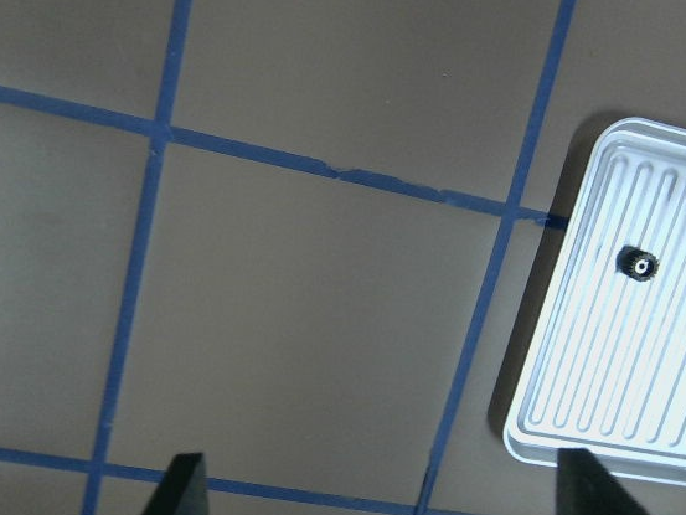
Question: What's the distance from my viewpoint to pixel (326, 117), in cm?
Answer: Relative to the camera, pixel (326, 117) sits at a depth of 37.4 centimeters.

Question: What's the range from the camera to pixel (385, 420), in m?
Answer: From the lens, pixel (385, 420) is about 0.429 meters away.

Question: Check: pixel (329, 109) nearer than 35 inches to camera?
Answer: Yes.

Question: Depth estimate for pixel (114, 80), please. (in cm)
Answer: Pixel (114, 80) has a depth from the camera of 35.3 centimeters.

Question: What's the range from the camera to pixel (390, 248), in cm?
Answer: Pixel (390, 248) is at a depth of 40.0 centimeters.

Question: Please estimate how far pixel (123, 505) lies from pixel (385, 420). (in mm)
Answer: The vector from pixel (123, 505) to pixel (385, 420) has a length of 201 millimeters.

